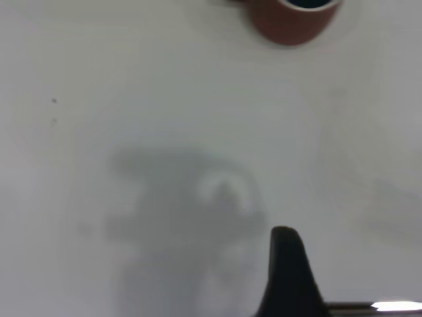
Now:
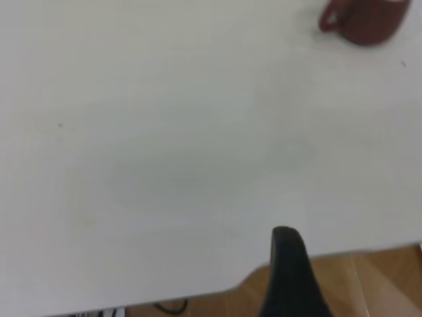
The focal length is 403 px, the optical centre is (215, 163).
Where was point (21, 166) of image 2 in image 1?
[9, 150]
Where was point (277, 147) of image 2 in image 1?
[312, 171]
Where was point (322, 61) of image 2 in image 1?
[393, 58]
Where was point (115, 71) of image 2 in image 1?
[127, 32]
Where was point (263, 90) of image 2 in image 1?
[310, 90]
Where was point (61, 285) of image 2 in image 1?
[54, 296]
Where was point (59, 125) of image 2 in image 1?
[55, 101]
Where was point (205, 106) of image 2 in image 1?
[235, 102]
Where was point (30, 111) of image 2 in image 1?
[19, 76]
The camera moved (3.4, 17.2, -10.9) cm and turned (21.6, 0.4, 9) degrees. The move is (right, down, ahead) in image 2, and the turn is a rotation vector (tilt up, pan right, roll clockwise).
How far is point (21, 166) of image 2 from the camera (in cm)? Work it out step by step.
In image 1: (9, 150)
Lens distortion: small
Corrected for the turn = (9, 150) rotated by (-21.6, -0.4, -9) degrees = (2, 344)
Shift in y = 344 − 166 = 178 px
Pixels from centre = 344 − 163 = 181 px
Depth = (focal length × move down − pixels from centre × move ahead) ÷ shift = (403 × 17.2 − 181 × (-10.9)) ÷ 178 = (6931.6 − (-1972.9)) ÷ 178 = 8904.5 ÷ 178 = 50.0 cm
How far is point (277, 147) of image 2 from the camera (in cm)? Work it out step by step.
In image 1: (312, 171)
Lens distortion: small
Corrected for the turn = (312, 171) rotated by (-21.6, -0.4, -9) degrees = (329, 314)
Shift in y = 314 − 147 = 167 px
Pixels from centre = 314 − 163 = 151 px
Depth = (focal length × move down − pixels from centre × move ahead) ÷ shift = (403 × 17.2 − 151 × (-10.9)) ÷ 167 = (6931.6 − (-1645.9)) ÷ 167 = 8577.5 ÷ 167 = 51.4 cm
